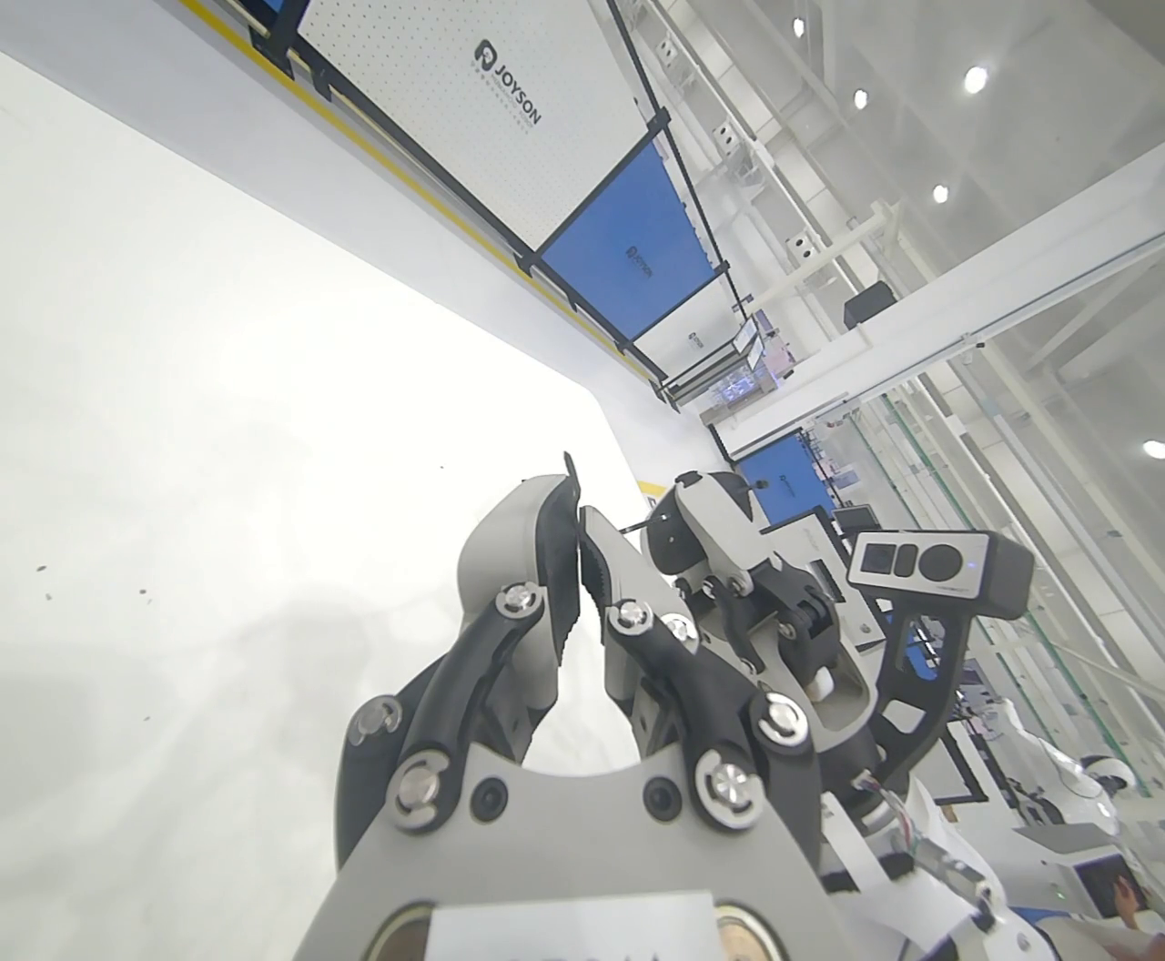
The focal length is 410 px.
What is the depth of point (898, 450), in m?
4.012
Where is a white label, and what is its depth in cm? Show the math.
Location: (644, 925)
Opposite edges: (430, 926), (715, 926)
Apparent size = 715 − 430 = 285 px
True size ≈ 3.4 cm
Distance = focal length × true size ÷ apparent size = 410 × 3.4 ÷ 285 = 4.9 cm
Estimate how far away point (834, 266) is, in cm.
376.5
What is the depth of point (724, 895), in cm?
5.2
